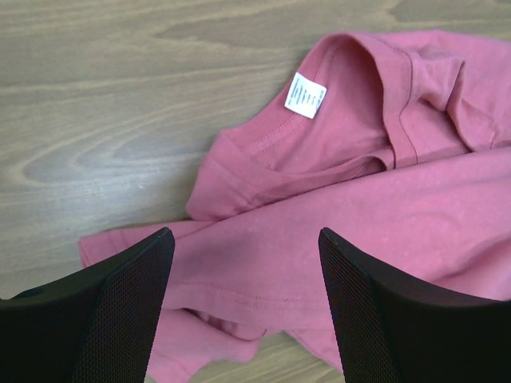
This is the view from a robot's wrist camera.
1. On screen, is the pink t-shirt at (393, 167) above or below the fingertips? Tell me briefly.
The pink t-shirt at (393, 167) appears above the fingertips in the photo.
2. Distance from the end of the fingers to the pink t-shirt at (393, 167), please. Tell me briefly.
roughly 152 mm
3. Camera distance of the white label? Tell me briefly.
It's roughly 231 mm from the lens.
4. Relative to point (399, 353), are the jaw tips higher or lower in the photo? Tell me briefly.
The jaw tips are higher in the photo.
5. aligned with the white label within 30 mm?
No.
